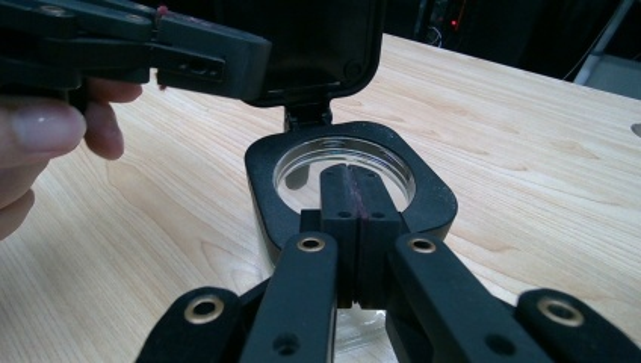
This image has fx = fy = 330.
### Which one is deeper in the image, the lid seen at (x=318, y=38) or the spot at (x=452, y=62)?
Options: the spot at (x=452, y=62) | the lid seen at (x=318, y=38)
the spot at (x=452, y=62)

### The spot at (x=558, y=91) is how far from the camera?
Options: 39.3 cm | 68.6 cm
39.3 cm

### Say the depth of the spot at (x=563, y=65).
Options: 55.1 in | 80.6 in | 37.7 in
55.1 in

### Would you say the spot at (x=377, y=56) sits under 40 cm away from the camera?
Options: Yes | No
Yes

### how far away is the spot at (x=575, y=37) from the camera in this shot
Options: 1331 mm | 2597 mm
1331 mm

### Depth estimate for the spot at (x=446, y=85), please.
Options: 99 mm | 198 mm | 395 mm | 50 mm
395 mm

